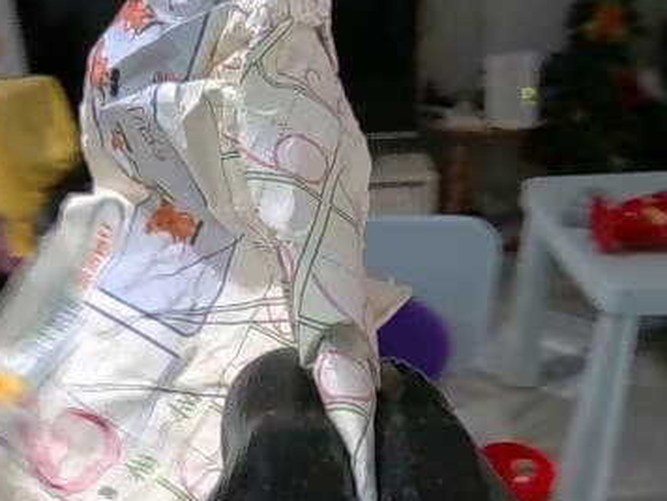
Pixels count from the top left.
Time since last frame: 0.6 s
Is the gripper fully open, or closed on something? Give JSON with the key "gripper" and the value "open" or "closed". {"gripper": "closed"}
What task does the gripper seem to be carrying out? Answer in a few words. Picking up a crumpled patterned sheet
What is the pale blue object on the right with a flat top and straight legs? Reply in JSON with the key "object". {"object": "table"}
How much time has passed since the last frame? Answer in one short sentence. 0.6 s has passed since the last frame.
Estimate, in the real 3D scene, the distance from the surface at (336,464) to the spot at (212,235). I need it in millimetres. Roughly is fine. 73
